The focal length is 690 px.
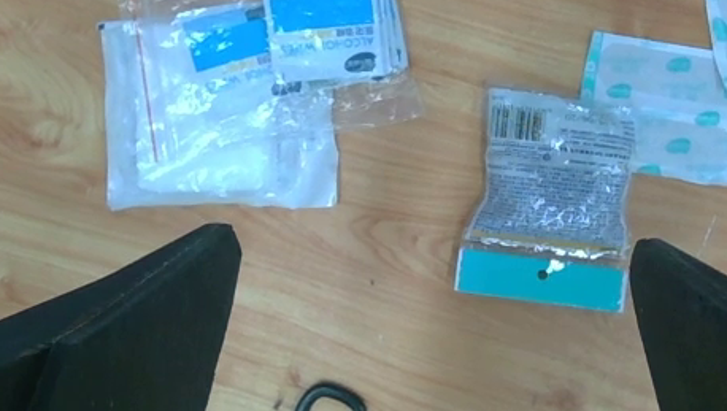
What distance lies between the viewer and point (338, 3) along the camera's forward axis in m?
0.305

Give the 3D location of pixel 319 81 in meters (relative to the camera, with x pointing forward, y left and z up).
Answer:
(0.313, 0.019, 0.056)

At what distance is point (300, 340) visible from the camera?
0.338 m

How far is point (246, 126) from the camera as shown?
31.6cm

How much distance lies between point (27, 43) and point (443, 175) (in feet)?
0.689

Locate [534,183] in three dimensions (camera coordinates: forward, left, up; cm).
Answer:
(30.7, -7.8, 1.0)

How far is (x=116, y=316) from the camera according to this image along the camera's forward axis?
0.100m

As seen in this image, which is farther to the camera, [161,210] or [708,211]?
[161,210]

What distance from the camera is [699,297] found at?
0.107 metres

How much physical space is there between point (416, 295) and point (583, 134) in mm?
110

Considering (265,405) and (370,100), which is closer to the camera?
(370,100)

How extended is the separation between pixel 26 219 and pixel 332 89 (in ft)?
0.533

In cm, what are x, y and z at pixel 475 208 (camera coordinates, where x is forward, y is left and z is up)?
(32.5, -5.4, -0.1)

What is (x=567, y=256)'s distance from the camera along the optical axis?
0.315m

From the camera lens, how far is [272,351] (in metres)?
0.340

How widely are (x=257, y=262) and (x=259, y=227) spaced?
0.017 m

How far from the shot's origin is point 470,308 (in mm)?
329

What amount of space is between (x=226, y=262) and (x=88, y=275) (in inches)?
8.83

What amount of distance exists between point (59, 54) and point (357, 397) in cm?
21.9

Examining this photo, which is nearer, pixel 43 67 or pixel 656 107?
pixel 656 107

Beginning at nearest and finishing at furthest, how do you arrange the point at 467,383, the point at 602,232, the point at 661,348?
the point at 661,348, the point at 602,232, the point at 467,383

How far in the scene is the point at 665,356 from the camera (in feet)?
0.401

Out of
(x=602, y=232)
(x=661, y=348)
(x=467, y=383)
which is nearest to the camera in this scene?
(x=661, y=348)
